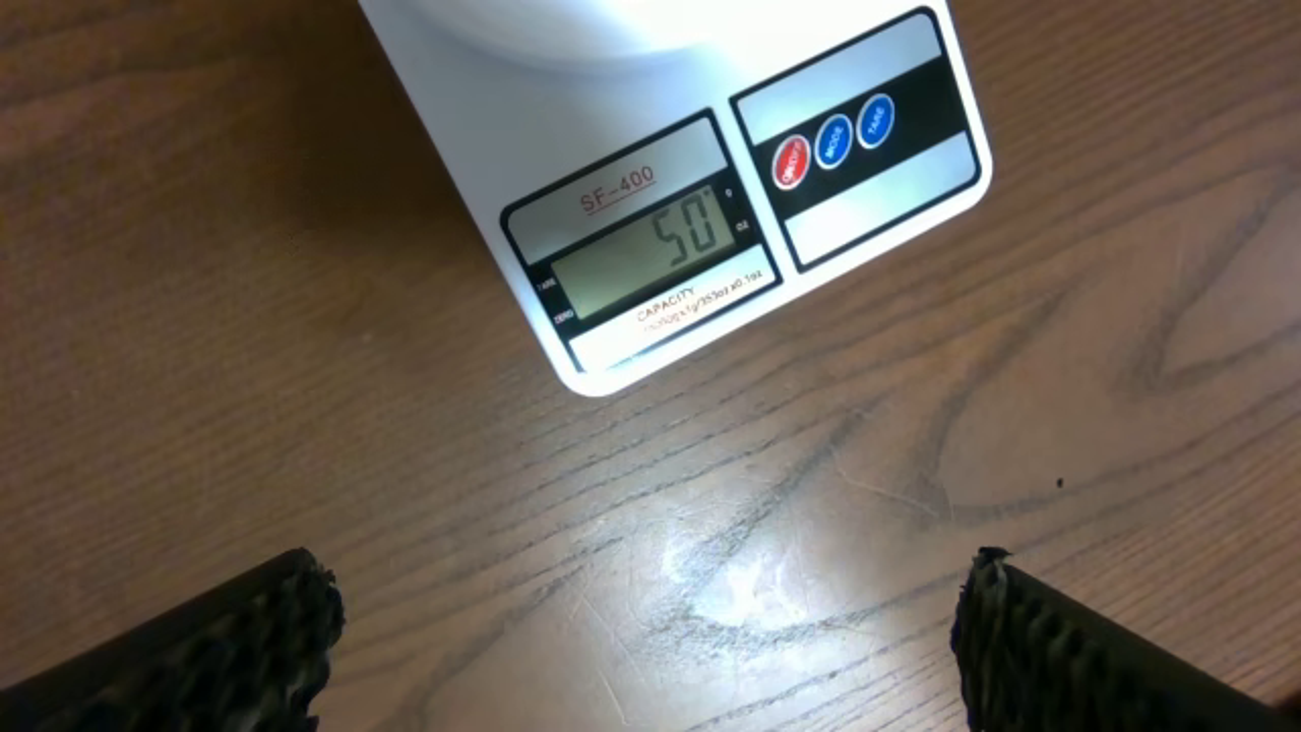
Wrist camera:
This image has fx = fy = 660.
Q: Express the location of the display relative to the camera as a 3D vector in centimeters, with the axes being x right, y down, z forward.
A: (0.7, -3.8, 19.1)
